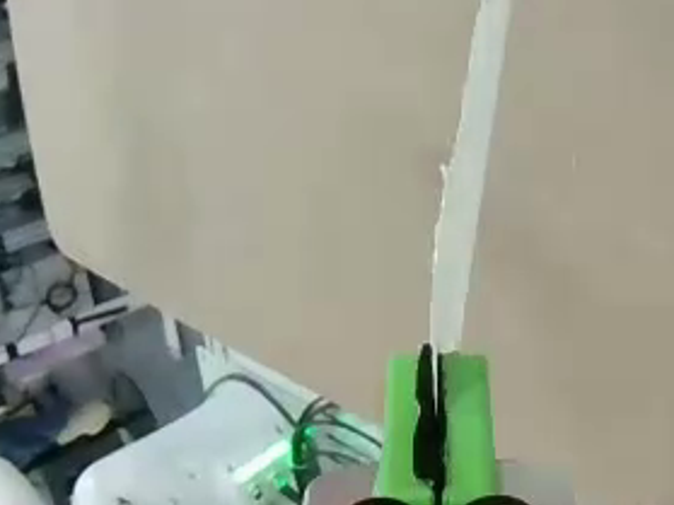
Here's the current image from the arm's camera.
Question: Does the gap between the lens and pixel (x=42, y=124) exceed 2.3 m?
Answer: No

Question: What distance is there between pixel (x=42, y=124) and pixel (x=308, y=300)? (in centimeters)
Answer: 47.3 cm

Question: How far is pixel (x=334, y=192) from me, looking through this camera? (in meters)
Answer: 0.577 m

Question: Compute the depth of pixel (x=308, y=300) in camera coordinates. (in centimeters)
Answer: 64.6 cm

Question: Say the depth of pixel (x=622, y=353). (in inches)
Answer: 17.3 in

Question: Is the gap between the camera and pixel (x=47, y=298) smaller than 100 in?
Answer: No

